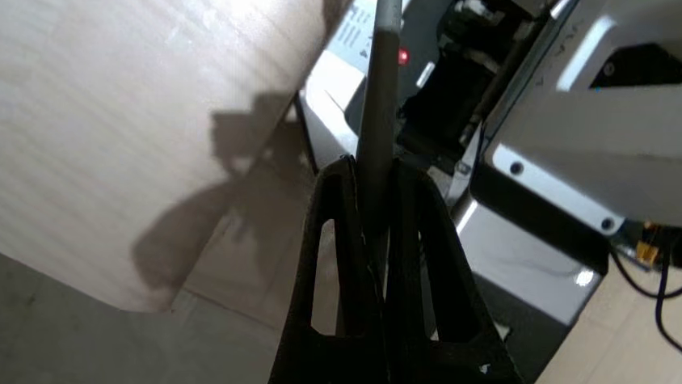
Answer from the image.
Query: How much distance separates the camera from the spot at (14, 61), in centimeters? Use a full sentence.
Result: The spot at (14, 61) lies at roughly 27.8 cm from the camera.
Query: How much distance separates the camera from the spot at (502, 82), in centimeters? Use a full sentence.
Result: The spot at (502, 82) lies at roughly 54.4 cm from the camera.
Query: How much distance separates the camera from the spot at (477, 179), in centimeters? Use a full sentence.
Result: The spot at (477, 179) lies at roughly 43.4 cm from the camera.
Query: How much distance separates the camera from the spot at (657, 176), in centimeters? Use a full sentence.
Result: The spot at (657, 176) lies at roughly 27.2 cm from the camera.
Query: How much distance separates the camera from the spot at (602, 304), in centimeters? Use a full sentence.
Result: The spot at (602, 304) lies at roughly 126.9 cm from the camera.
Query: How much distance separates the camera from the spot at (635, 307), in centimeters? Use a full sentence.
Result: The spot at (635, 307) lies at roughly 128.6 cm from the camera.
